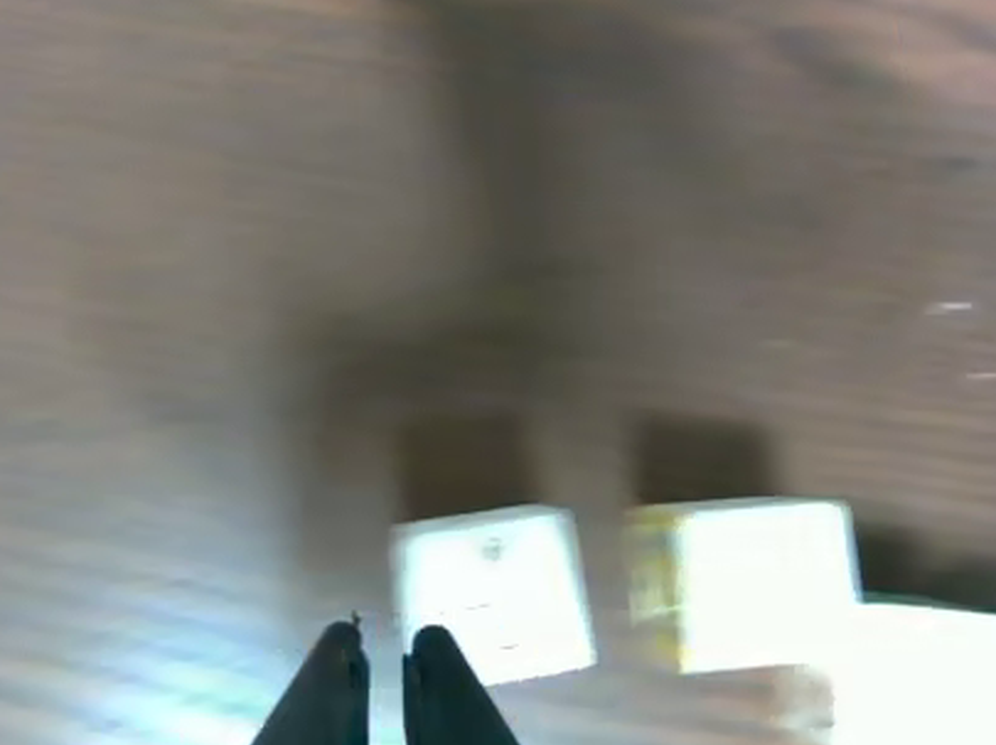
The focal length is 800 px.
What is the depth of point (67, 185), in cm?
18.6
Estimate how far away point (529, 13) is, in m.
0.194
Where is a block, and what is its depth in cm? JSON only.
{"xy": [488, 566], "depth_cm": 14.7}
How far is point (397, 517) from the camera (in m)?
0.179
